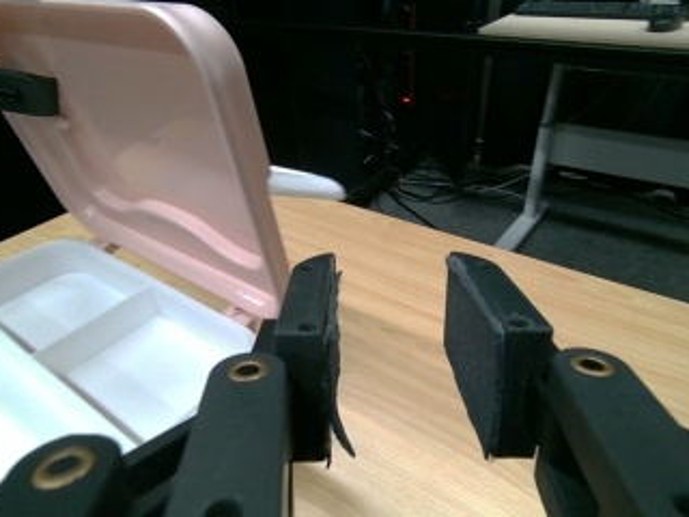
| the spot at (380, 24) depth estimate (m) | 1.9 |
| the spot at (569, 126) depth (m) | 1.6 |
| depth to the spot at (675, 194) (m) | 1.9 |
| farther from camera (the spot at (515, 166) vs the spot at (636, 399)) | spot at (515, 166) |
| the spot at (132, 216) observed depth (m) | 0.3 |
